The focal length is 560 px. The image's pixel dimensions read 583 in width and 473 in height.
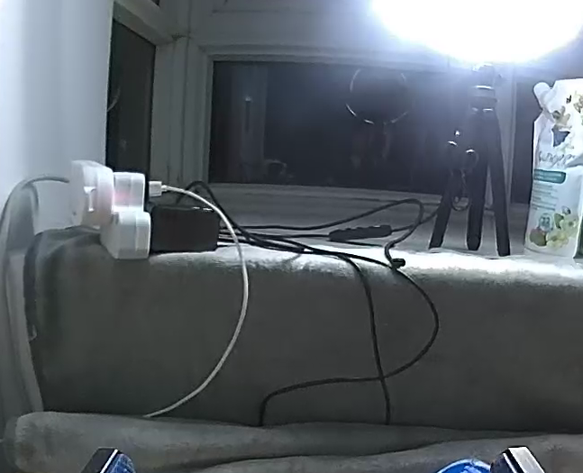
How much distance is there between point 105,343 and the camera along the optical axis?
483mm

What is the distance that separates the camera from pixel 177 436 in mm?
446

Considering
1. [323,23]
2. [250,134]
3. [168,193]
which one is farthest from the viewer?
[250,134]

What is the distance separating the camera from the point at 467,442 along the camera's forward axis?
1.466ft

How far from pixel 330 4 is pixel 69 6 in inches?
27.00

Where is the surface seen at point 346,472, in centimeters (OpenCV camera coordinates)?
(4.5, 19.6, 43.2)

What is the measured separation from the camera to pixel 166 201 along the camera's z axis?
49.8 centimetres

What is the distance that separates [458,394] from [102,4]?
681 mm

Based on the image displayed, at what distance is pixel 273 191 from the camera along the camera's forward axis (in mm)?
1246

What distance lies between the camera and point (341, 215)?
1.232 m

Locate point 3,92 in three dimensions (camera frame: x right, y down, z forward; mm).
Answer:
(-289, -153, 494)

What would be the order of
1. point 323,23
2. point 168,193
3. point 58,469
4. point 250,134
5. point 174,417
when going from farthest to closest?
1. point 250,134
2. point 323,23
3. point 168,193
4. point 174,417
5. point 58,469

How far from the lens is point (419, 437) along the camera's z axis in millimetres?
457

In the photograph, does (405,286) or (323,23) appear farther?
(323,23)

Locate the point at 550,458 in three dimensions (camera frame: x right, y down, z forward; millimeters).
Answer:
(232, 193, 427)

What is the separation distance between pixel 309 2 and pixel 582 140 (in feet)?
2.480

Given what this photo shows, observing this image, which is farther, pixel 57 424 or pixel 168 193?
pixel 168 193

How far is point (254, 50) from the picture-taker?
118.5 centimetres

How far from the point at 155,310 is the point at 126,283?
35 millimetres

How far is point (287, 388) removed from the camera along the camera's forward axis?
472mm

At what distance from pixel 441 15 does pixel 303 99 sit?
2.415ft

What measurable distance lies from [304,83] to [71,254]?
0.865 meters

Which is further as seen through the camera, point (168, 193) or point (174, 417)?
point (168, 193)
